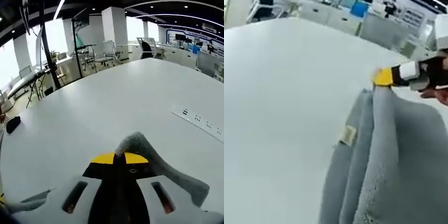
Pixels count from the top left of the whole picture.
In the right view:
**Question:** Need depth of the spot at 306,213 from the camera.
A. 96 millimetres
B. 161 millimetres
**Answer:** B

**Question:** Please report the distance between the lens and the spot at 261,73.
A. 358 millimetres
B. 607 millimetres
C. 211 millimetres
D. 124 millimetres
**Answer:** A

**Question:** What depth does the camera see the spot at 424,2 at?
A. 5273 millimetres
B. 10622 millimetres
**Answer:** A

**Question:** If I'm looking through this camera, how far away is the spot at 431,1?
A. 10641 millimetres
B. 2532 millimetres
C. 21815 millimetres
D. 5190 millimetres
**Answer:** D

**Question:** I need to know which of the spot at 329,56 and the spot at 315,160 is farther from the camera.
A. the spot at 315,160
B. the spot at 329,56
**Answer:** B

**Question:** What's the distance between the spot at 329,56 and the spot at 261,73?
A. 251 millimetres
B. 538 millimetres
**Answer:** A

